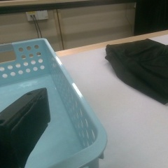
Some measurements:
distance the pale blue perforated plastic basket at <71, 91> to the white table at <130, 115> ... 112 millimetres.
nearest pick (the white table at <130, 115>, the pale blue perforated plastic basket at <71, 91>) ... The pale blue perforated plastic basket.
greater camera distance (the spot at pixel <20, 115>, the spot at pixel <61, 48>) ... The spot at pixel <61, 48>.
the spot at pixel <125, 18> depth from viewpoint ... 1688 millimetres.
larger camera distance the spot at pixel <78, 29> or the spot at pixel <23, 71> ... The spot at pixel <78, 29>.
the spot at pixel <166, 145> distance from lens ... 186 millimetres.
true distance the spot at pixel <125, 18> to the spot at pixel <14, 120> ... 1862 millimetres.
